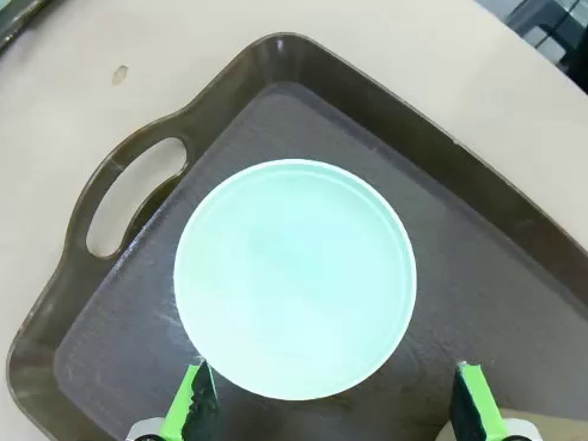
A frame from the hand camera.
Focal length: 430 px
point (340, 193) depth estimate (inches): 8
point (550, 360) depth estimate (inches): 10
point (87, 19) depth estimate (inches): 11
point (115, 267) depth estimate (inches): 10
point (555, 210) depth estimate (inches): 11
